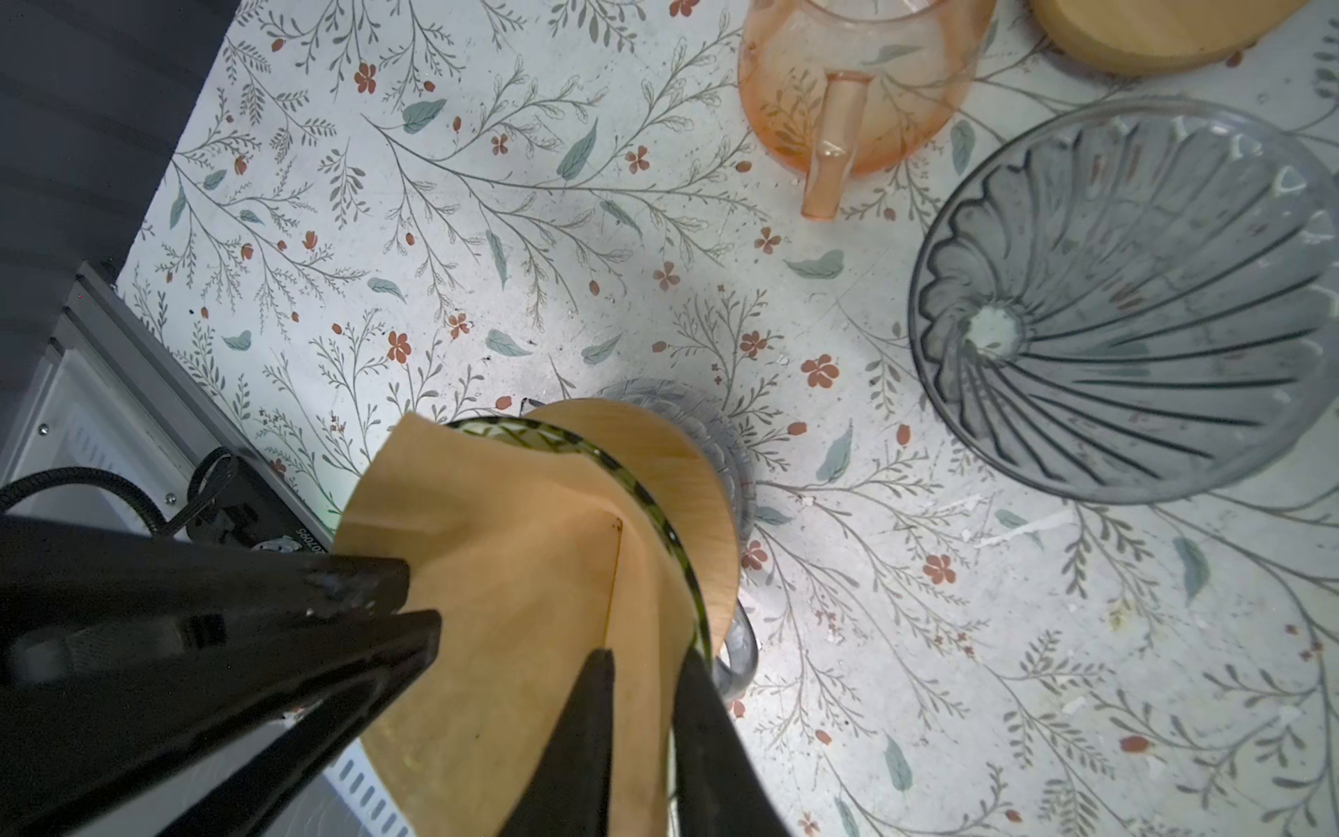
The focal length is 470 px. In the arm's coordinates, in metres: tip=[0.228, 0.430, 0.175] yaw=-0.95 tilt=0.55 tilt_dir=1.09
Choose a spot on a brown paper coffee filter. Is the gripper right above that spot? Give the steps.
Brown paper coffee filter: pixel (537, 602)
Going straight down, the gripper lands at: (687, 583)
Offset right in the image ≈ -0.043 m
Offset up in the image ≈ -0.003 m
Image right, in the arm's axes = (cos(yaw), sin(yaw)) = (cos(-0.95), sin(-0.95)) = (0.582, -0.813)
Image up, in the arm's axes = (-sin(yaw), cos(yaw)) = (0.813, 0.582)
Move = offset right × image right + offset up × image up = -0.043 × (0.582, -0.813) + (-0.003) × (0.813, 0.582) = (-0.027, 0.033) m
New position = tip + move = (0.228, 0.430) + (-0.027, 0.033) = (0.201, 0.463) m
Distance to move = √((-0.027)² + 0.033²) = 0.043 m
Lined up (within 0.02 m)? 0.043 ≥ 0.02, so no
